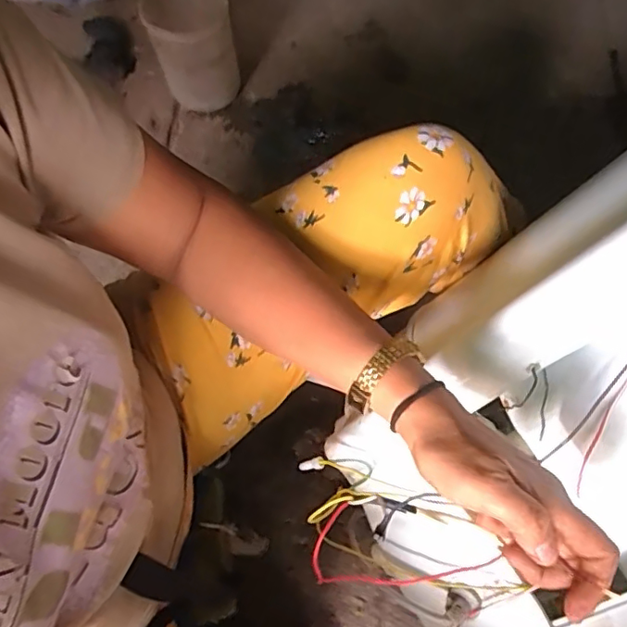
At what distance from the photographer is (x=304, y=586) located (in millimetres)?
732

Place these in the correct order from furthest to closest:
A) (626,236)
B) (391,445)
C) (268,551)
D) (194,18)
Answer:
(194,18)
(268,551)
(391,445)
(626,236)

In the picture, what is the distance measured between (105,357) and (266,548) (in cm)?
53.1

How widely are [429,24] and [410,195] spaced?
76.5 centimetres

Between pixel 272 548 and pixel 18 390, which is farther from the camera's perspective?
pixel 272 548

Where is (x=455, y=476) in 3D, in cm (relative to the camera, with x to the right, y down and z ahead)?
(7.7, 8.9, 30.1)

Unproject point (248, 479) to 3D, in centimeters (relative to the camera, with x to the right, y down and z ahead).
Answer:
(-8.8, 22.7, 77.0)

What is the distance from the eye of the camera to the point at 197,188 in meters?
0.39

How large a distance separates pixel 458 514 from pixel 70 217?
33.1 centimetres

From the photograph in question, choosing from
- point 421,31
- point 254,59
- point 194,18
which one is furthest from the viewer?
point 254,59

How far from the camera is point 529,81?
0.99 metres

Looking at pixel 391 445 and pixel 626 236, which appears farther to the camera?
pixel 391 445

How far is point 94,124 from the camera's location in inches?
11.72

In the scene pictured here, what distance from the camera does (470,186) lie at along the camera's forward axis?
1.380 feet

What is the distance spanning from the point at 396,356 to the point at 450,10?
0.90 m

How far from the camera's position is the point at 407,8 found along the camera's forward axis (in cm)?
103.4

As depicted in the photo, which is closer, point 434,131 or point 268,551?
point 434,131

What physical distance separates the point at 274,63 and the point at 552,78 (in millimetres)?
515

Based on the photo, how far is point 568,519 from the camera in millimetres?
295

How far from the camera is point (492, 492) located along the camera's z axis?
287mm

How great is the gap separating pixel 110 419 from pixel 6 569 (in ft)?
0.27

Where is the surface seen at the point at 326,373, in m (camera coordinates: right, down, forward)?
(0.009, 0.039, 0.365)

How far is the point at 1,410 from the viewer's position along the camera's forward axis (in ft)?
0.83
